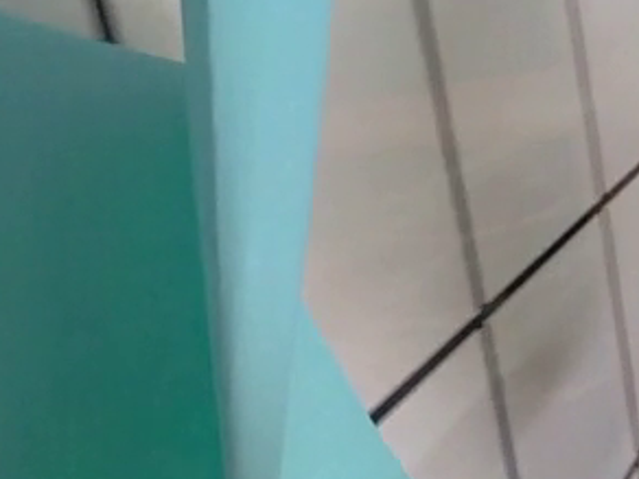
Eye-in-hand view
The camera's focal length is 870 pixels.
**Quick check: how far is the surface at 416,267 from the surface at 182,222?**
About 3.1 inches apart.

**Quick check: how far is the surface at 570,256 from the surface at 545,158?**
About 1.3 inches apart.

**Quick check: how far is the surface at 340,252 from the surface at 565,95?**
About 5.4 inches apart.

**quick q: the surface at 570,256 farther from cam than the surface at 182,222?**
Yes.

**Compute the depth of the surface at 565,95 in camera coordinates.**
Around 11.3 inches.

